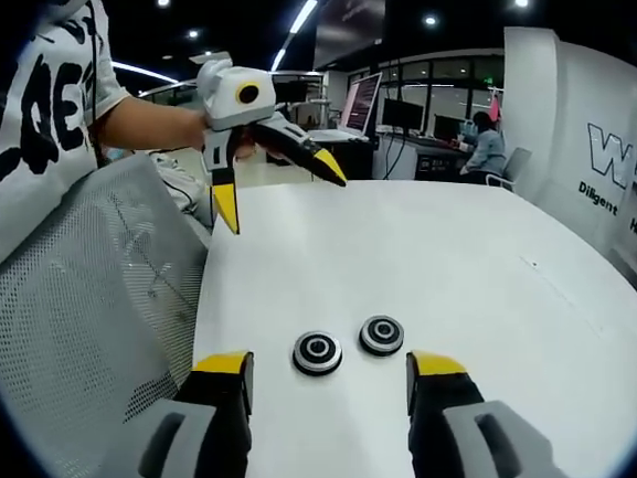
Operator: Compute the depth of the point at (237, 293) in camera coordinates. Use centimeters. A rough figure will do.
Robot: 27 centimeters
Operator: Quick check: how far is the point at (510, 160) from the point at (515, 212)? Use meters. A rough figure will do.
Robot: 1.62 meters
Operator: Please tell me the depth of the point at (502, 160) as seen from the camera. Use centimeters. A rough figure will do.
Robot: 150 centimeters
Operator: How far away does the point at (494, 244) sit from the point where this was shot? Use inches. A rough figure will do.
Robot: 15 inches
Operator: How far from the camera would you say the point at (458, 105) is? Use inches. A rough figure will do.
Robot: 107 inches
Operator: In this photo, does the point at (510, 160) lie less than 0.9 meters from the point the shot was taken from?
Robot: No
